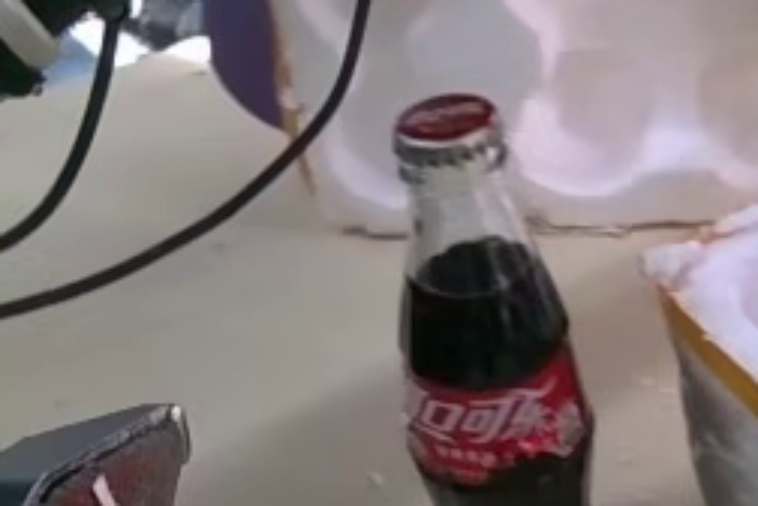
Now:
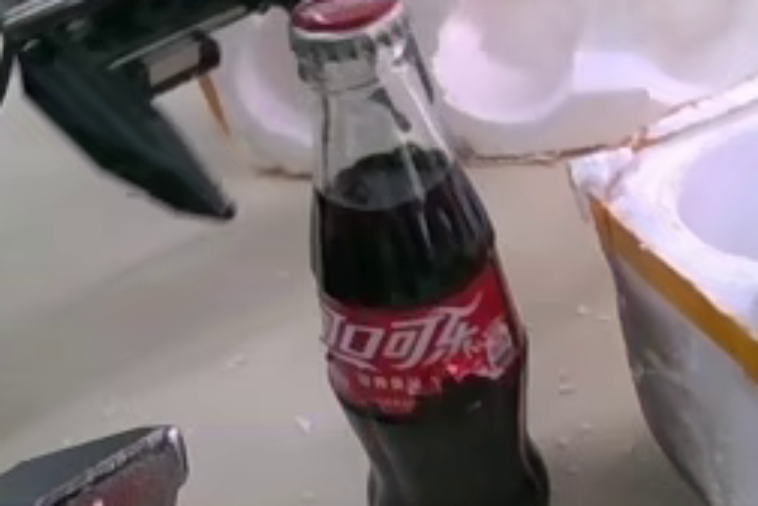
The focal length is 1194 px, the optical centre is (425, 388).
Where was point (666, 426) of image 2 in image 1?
[721, 503]
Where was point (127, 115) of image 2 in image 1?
moved
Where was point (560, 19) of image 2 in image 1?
[636, 102]
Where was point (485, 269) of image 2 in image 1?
[559, 354]
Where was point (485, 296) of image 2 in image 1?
[559, 380]
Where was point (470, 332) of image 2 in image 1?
[543, 413]
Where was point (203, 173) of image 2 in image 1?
moved
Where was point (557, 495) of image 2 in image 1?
out of view
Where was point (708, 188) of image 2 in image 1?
out of view
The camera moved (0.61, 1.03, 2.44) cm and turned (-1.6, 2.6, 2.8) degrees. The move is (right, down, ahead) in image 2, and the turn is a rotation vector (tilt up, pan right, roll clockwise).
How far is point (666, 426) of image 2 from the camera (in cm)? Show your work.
Match in image 1: (721, 503)
Lens distortion: small
Corrected for the turn = (721, 503) rotated by (1.6, -2.6, -2.8) degrees = (668, 455)
Shift in y = 455 - 426 = 29 px
Pixels from centre = 455 - 388 = 67 px
Depth = (focal length × move down - pixels from centre × move ahead) / shift = (1194 × 1.03 - 67 × 2.44) / 29 = (1229.82 - 163.48) / 29 = 1066.34 / 29 = 36.8 cm
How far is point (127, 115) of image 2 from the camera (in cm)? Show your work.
Match in image 1: it moved, so can't triangulate
Depth ≈ 32.7 cm
